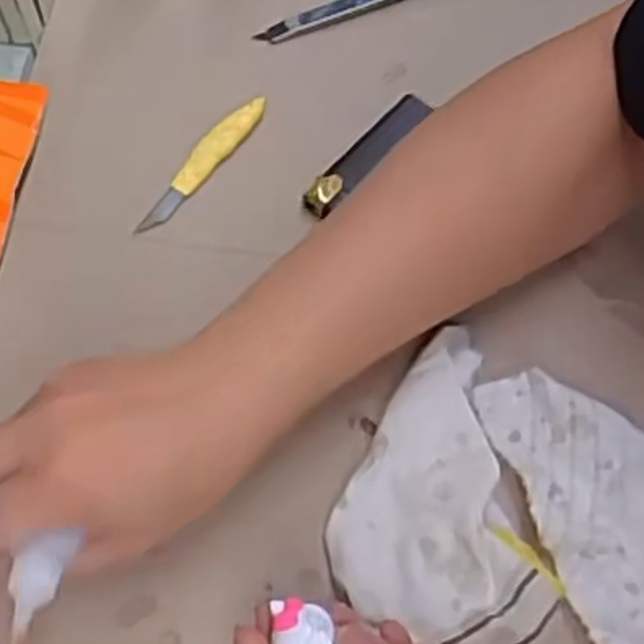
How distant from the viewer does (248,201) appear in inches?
18.13

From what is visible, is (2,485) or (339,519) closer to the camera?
(2,485)

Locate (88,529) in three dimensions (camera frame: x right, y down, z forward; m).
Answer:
(-0.082, 0.071, 0.338)

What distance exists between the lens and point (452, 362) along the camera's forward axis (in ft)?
1.37

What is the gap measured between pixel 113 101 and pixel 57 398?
0.680 ft

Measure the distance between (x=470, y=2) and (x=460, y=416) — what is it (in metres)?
0.25

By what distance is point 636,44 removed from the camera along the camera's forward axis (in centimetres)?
38.0

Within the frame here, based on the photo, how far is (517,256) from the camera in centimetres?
40.1

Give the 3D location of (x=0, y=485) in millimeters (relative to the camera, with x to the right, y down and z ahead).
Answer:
(-112, 56, 335)

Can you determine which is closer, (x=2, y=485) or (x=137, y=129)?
(x=2, y=485)

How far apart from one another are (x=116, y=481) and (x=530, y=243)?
190mm

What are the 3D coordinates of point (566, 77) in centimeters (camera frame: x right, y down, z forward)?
(9.7, -9.8, 38.7)

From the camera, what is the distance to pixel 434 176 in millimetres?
378

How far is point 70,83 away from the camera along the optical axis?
488 mm

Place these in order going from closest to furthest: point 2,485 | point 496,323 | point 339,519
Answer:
point 2,485
point 339,519
point 496,323

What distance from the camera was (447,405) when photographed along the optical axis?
0.41m

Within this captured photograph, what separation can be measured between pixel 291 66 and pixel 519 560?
271mm

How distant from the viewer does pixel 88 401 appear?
33.4cm

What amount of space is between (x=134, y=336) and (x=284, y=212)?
0.303 feet

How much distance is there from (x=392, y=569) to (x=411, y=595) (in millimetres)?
12

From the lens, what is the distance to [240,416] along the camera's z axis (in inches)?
13.75

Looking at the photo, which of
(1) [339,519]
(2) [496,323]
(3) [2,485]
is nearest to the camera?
(3) [2,485]
